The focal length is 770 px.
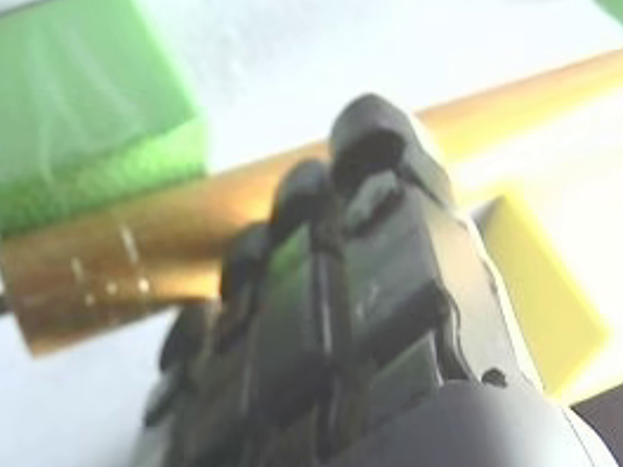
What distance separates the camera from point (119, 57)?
0.207 m

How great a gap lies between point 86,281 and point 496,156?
0.120 meters

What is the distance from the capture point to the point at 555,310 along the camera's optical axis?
1.380 feet

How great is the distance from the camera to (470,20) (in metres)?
0.320

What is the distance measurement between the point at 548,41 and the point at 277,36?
0.436 ft

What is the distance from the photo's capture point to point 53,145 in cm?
19.0

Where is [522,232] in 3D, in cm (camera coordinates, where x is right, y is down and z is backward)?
(10.7, 0.1, -42.5)

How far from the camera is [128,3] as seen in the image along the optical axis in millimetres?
219

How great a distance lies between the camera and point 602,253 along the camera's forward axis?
414 millimetres

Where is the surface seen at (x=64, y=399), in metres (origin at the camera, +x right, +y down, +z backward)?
(-0.131, 0.087, -0.395)

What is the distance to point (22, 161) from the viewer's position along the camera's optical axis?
18.6cm

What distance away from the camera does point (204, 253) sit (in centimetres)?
18.8

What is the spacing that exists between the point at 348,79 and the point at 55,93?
0.443 feet

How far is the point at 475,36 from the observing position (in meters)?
0.329

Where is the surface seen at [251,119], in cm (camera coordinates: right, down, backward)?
(-2.3, -4.1, -29.8)

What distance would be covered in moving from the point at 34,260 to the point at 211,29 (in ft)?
0.360
